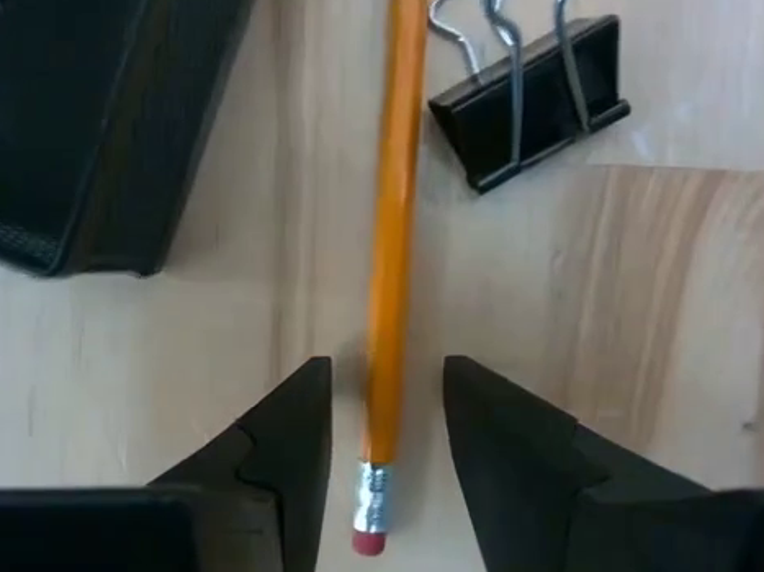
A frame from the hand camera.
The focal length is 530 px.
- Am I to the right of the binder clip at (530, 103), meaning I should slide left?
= No.
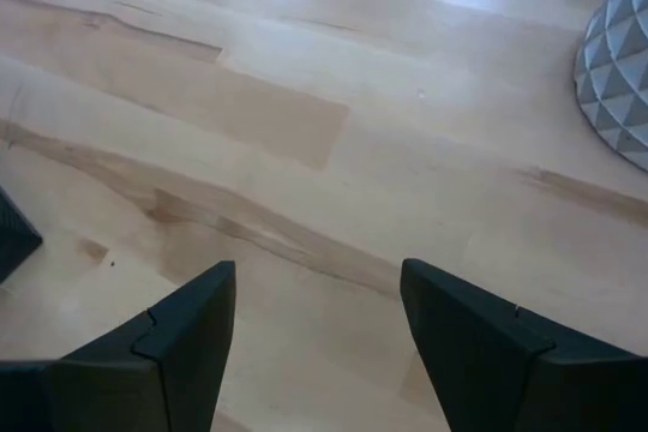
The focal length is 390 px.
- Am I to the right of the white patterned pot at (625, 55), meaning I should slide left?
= No.
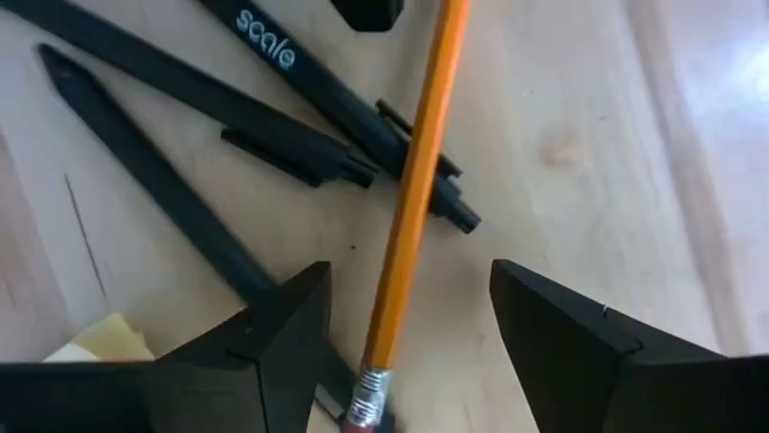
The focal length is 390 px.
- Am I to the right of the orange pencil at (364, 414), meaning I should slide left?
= Yes.
